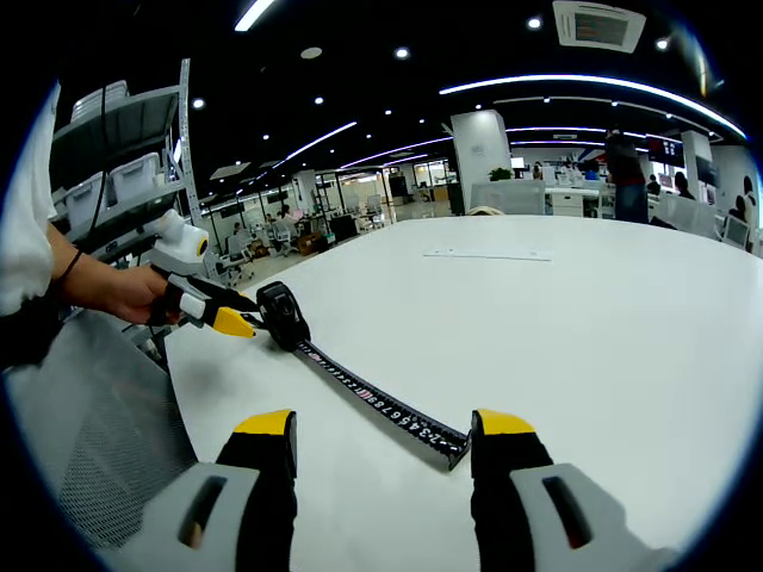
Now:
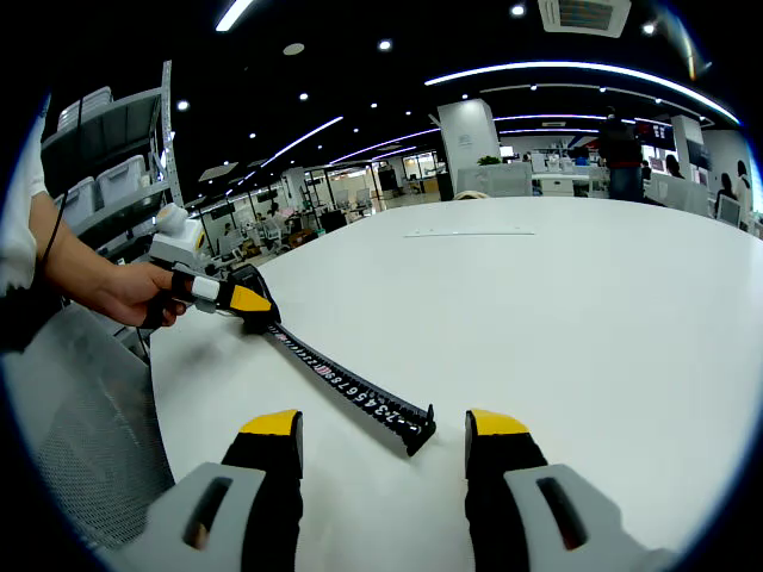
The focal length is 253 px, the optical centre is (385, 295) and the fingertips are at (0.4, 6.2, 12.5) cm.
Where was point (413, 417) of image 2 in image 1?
[453, 439]
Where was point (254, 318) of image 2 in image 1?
[283, 335]
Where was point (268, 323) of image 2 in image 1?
[299, 341]
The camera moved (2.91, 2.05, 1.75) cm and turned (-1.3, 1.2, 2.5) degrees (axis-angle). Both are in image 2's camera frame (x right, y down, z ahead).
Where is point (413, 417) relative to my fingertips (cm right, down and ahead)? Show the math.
Match in image 1: (453, 439)
Lens distortion: too large to triangulate
Depth ≈ 13.1 cm
Right of the camera ≈ 1.5 cm
Down from the camera ≈ 7.0 cm
Offset = (right, down, depth) − fingertips = (1.5, 7.0, 13.1) − (0.4, 6.2, 12.5) = (1.1, 0.8, 0.6) cm
Between the fingers? maybe
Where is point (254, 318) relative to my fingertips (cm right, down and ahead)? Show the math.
Match in image 1: (283, 335)
Lens distortion: too large to triangulate
Depth ≈ 29.3 cm
Right of the camera ≈ -16.9 cm
Down from the camera ≈ 3.0 cm
Offset = (right, down, depth) − fingertips = (-16.9, 3.0, 29.3) − (0.4, 6.2, 12.5) = (-17.3, -3.2, 16.8) cm
Between the fingers? no
